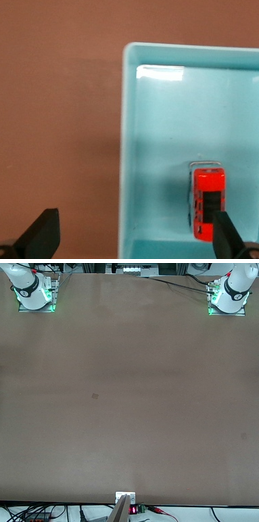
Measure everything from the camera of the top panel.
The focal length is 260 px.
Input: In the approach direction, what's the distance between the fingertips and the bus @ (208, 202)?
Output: Projected onto the approach axis, the distance from the fingertips to the bus @ (208, 202) comes to 0.199 m.
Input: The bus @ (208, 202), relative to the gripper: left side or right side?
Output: To bring the tool in line with the bus @ (208, 202), nudge it right.
